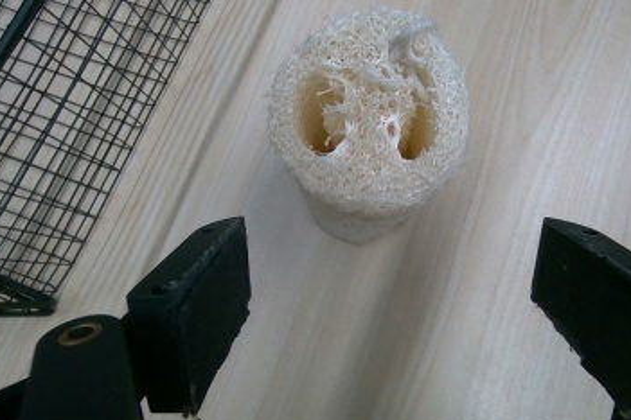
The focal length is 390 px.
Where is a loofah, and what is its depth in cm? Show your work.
Location: (369, 126)
Edges: (319, 33), (423, 201)
Size in pixels = sqrt((423 - 319)^2 + (201 - 33)^2) = 198 px
Physical size ≈ 5.9 cm
Distance from the camera = focal length * physical size / size in pixels = 390 * 5.9 / 198 = 11.6 cm
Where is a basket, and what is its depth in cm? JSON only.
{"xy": [38, 135], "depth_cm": 20.7}
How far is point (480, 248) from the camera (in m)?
0.182
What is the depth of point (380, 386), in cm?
17.2
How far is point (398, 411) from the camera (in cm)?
17.0
